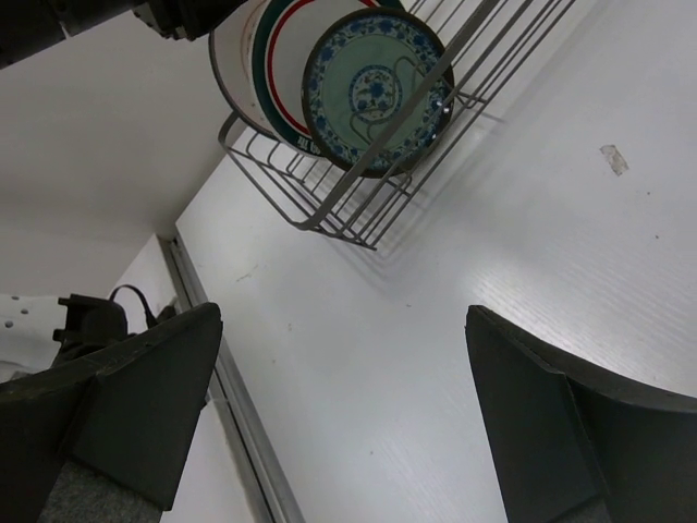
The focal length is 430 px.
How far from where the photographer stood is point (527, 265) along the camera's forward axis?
0.327m

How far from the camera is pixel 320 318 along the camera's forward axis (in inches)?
17.24

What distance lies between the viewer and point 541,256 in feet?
1.060

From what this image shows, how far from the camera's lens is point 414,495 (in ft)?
1.017

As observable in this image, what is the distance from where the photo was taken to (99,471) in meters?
0.081

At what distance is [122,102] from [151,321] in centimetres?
32.6

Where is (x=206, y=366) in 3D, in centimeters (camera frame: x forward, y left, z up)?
(13.6, 4.8, -3.4)

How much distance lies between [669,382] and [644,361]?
0.017 metres

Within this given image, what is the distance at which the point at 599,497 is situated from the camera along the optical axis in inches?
2.68

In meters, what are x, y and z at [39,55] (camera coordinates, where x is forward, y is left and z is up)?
(0.551, 0.414, 0.265)

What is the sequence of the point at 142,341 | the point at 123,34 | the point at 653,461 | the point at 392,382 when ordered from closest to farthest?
1. the point at 653,461
2. the point at 142,341
3. the point at 392,382
4. the point at 123,34

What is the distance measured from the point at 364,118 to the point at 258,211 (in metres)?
0.241

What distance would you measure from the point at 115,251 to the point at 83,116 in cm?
23.4

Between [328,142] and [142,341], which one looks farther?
[328,142]

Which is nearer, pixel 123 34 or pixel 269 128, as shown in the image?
pixel 269 128

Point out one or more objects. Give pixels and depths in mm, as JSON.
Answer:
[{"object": "metal rail", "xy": [234, 403], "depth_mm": 466}]

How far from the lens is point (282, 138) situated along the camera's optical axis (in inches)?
17.45

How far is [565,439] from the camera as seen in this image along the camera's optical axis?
3.04 inches
